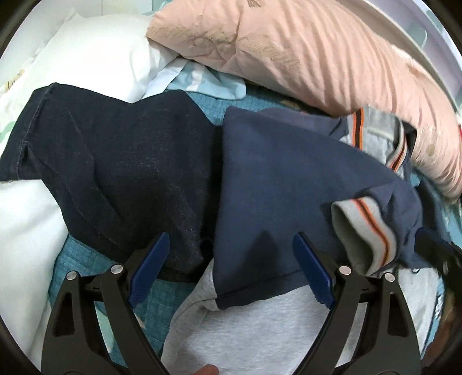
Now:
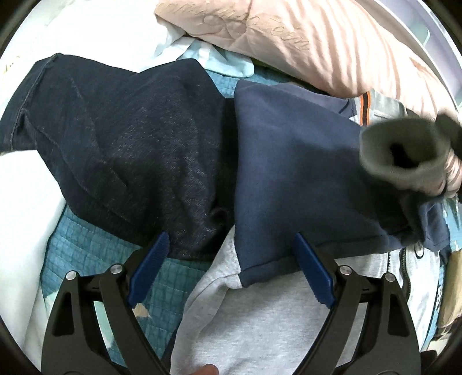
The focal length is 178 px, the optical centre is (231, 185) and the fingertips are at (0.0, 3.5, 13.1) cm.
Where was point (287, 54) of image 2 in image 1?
[278, 74]
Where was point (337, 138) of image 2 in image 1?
[325, 165]
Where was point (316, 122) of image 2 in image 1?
[304, 149]
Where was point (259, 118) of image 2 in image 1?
[246, 146]
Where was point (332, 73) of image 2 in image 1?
[324, 91]
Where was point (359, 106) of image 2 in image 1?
[352, 125]
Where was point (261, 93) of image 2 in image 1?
[249, 121]
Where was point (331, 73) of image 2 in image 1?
[324, 91]
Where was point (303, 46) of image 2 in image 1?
[294, 66]
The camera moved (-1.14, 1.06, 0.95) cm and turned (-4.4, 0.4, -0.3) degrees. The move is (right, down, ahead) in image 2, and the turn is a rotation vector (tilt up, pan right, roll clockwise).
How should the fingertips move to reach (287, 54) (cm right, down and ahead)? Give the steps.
In image 1: (278, 74)
Lens distortion: too large to triangulate
Estimated depth ≈ 19.6 cm
Right of the camera ≈ 8.1 cm
Down from the camera ≈ -19.1 cm
Offset = (right, down, depth) - fingertips = (8.1, -19.1, 19.6) - (0.0, 3.5, 13.1) = (8.1, -22.6, 6.5) cm
Is that point where the fingertips would close? no
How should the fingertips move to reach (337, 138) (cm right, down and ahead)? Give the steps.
In image 1: (325, 165)
Lens distortion: too large to triangulate
Estimated depth ≈ 15.1 cm
Right of the camera ≈ 10.7 cm
Down from the camera ≈ -4.7 cm
Offset = (right, down, depth) - fingertips = (10.7, -4.7, 15.1) - (0.0, 3.5, 13.1) = (10.7, -8.2, 2.0) cm
Is that point where the fingertips would close? no
